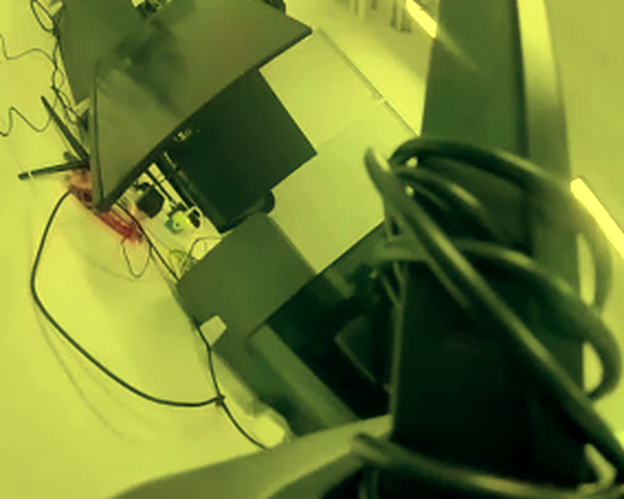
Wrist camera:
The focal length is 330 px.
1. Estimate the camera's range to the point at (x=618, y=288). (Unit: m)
About 2.53 m from the camera.
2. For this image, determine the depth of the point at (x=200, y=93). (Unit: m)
Roughly 0.47 m.
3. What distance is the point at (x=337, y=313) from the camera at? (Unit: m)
The camera is 0.54 m from the point at (x=337, y=313).
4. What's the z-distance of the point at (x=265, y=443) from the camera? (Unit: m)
Its depth is about 0.56 m.
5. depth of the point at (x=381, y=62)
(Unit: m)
Around 3.39 m.
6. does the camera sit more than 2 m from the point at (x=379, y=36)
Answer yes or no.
yes
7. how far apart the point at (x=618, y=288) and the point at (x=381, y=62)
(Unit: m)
Roughly 3.74 m in a straight line.
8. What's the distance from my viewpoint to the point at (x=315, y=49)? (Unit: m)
Depth: 3.50 m.
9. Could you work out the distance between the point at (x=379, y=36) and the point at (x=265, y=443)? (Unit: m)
Somewhere around 4.06 m.
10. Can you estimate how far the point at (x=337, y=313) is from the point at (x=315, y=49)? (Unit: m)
They're about 3.73 m apart.
